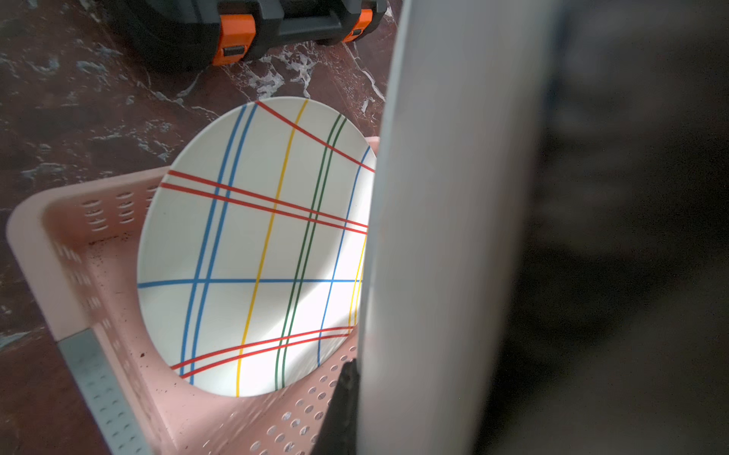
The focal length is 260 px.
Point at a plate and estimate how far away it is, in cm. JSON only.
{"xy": [251, 247], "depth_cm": 20.7}
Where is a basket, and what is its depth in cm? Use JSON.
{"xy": [74, 229], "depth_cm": 15.7}
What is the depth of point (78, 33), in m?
0.208
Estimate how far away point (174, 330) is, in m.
0.170
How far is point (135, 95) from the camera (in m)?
0.224
